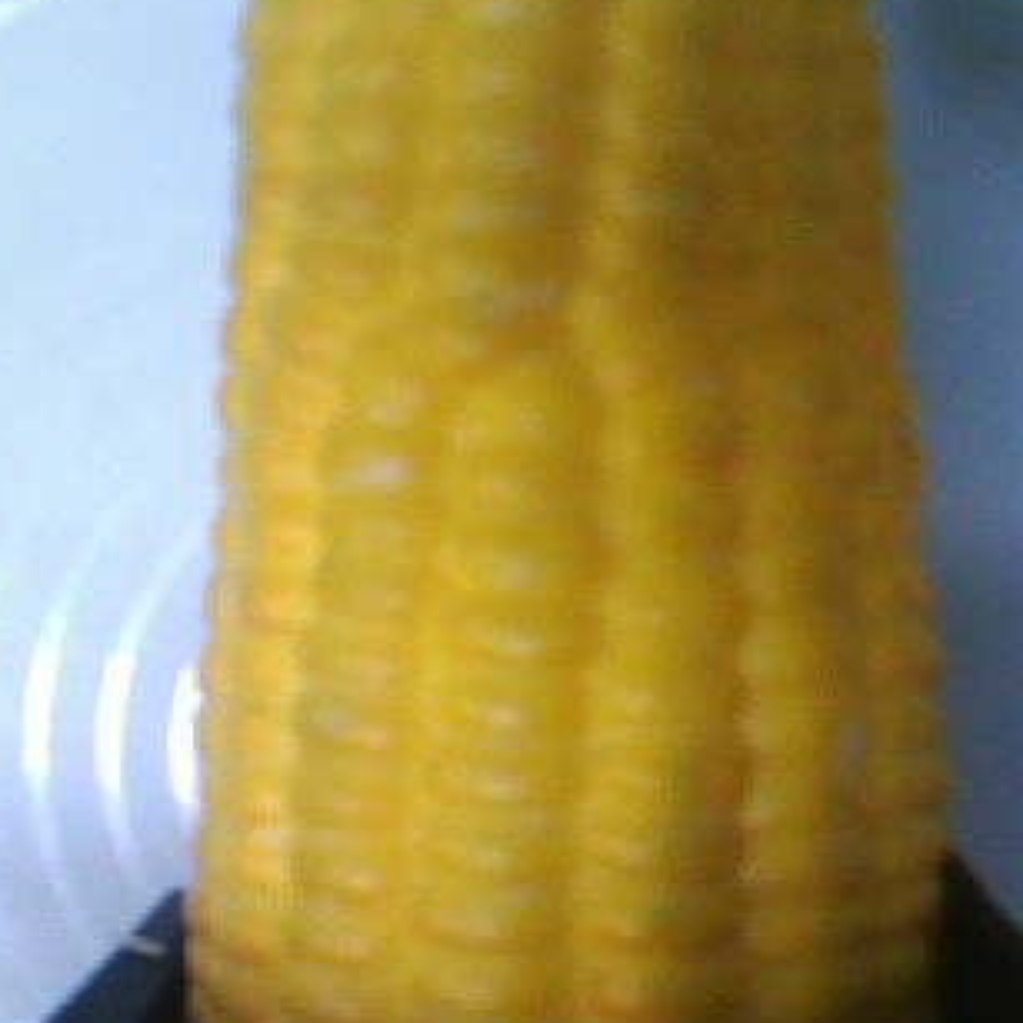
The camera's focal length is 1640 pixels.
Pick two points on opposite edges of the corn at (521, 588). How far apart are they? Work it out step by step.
Real size ~ 4.5 cm
Edge pixels: (214, 588), (924, 588)
Size in the image = 924 - 214 = 710 px
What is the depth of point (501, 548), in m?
0.094
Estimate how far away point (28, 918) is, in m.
0.151
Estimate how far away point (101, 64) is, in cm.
14.7
